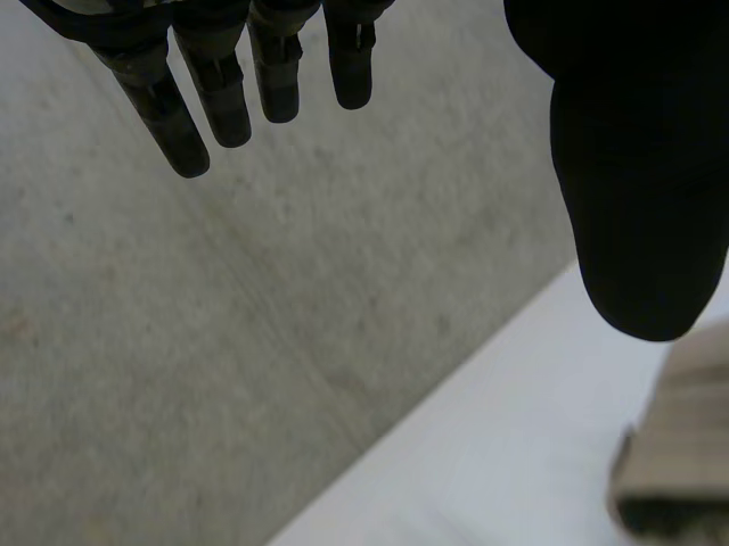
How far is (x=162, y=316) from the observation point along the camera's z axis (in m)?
0.579

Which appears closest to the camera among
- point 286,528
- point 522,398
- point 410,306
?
point 522,398

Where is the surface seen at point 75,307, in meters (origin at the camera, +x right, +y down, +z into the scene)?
(-0.358, 0.038, 0.548)

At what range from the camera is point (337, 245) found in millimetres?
674

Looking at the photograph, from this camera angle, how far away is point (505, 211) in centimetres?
78.5

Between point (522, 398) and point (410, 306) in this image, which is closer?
point (522, 398)

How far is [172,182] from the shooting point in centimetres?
61.0

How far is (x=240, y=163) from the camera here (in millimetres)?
645

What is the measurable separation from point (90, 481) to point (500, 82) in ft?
2.920

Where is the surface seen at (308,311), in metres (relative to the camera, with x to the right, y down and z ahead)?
(-0.083, 0.049, 0.644)

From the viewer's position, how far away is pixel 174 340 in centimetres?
58.0

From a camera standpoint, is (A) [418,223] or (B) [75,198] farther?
(A) [418,223]

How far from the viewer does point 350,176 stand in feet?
2.291

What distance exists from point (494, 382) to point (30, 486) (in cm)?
56.4

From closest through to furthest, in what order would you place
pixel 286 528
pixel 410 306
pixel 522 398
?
pixel 522 398 < pixel 286 528 < pixel 410 306

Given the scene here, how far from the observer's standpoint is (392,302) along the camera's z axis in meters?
0.689

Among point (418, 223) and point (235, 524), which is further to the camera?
point (418, 223)

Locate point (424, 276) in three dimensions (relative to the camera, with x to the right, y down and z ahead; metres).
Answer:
(0.093, 0.000, 0.713)

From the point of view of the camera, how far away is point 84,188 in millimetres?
572

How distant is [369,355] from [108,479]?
1.194ft

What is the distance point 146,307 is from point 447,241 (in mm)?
458

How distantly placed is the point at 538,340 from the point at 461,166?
12.94 inches

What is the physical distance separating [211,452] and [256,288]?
22.2cm
